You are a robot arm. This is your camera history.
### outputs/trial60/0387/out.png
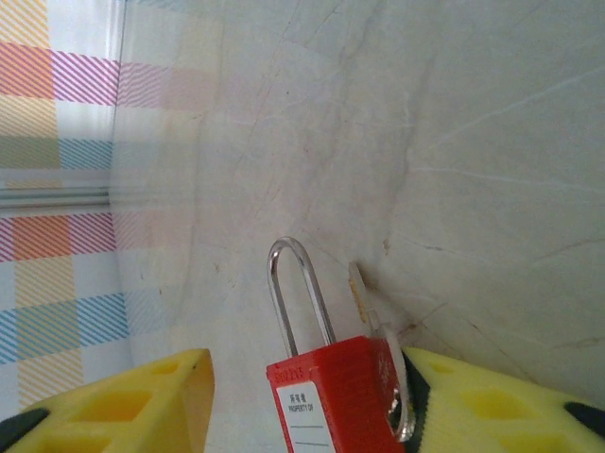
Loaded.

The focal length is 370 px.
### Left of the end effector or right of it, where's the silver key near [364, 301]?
Right

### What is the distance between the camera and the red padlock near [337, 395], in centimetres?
10.5 cm

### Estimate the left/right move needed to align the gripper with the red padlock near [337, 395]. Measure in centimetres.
Right by 1.0 cm

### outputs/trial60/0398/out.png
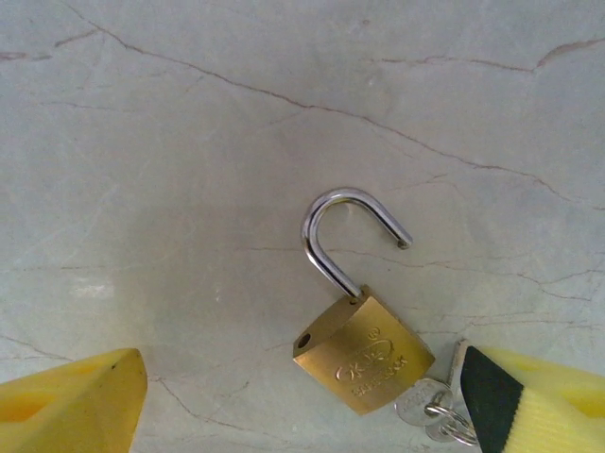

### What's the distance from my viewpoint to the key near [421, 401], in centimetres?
10.2 cm

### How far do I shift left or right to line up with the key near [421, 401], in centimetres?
Right by 3.3 cm

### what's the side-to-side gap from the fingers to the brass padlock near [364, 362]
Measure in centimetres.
Right by 1.4 cm

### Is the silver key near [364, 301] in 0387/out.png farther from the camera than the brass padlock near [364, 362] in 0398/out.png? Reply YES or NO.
YES

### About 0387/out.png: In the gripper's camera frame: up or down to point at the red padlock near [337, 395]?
Down

